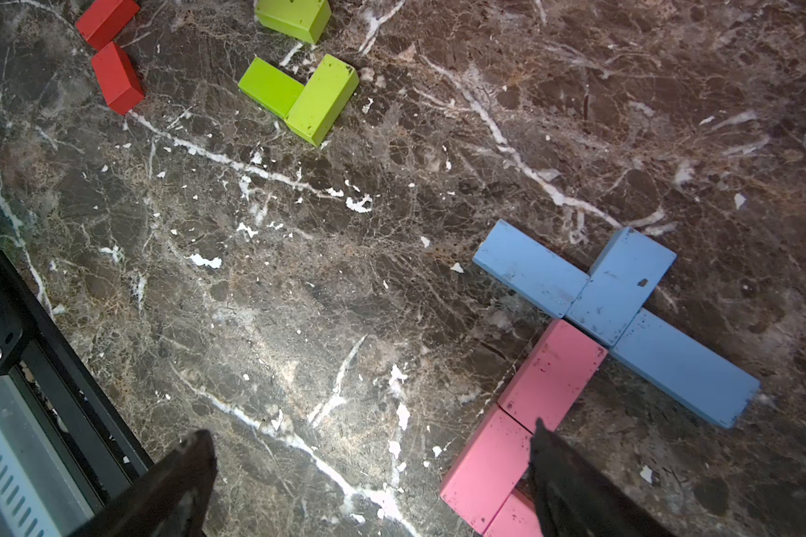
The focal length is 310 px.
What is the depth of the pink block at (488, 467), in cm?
17.2
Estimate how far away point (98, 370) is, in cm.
27.0
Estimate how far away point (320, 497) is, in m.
0.21
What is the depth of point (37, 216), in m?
0.32
